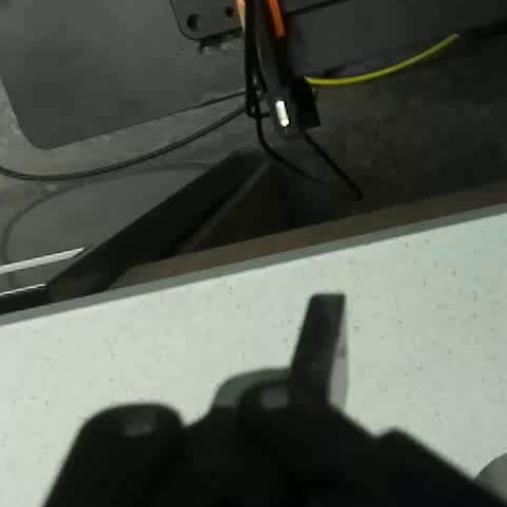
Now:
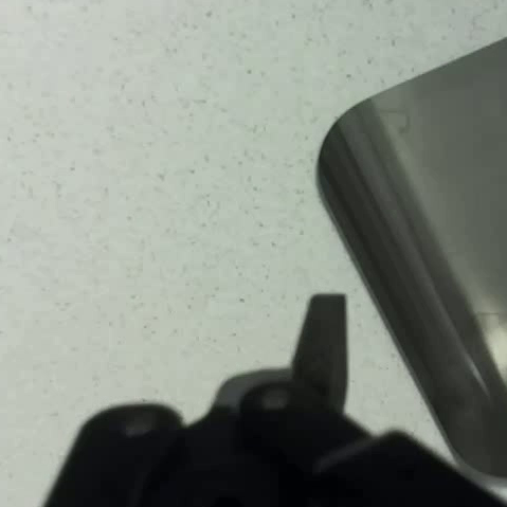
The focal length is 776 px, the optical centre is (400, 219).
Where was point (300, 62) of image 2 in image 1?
[477, 413]
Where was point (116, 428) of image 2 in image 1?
on the gripper
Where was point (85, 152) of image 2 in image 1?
hidden
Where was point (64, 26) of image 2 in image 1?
hidden
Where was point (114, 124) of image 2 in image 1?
hidden
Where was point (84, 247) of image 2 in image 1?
out of view
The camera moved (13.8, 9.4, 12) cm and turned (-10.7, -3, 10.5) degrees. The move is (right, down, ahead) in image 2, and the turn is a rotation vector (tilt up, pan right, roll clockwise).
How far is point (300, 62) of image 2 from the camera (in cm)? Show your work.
Match in image 1: (477, 413)
Lens distortion: small
Corrected for the turn = (477, 413) rotated by (10.7, 3, -10.5) degrees = (536, 245)
Shift in x = 536 − 300 = 236 px
Pixels from centre = 536 − 400 = 136 px
Depth = (focal length × move right − pixels from centre × move ahead) / shift = (776 × 13.8 − 136 × 12) / 236 = (10708.8 − 1632) / 236 = 9076.8 / 236 = 38.5 cm
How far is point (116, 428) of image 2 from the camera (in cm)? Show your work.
Match in image 1: it moves with the camera, so can't triangulate
Depth by eye ≈ 10.5 cm
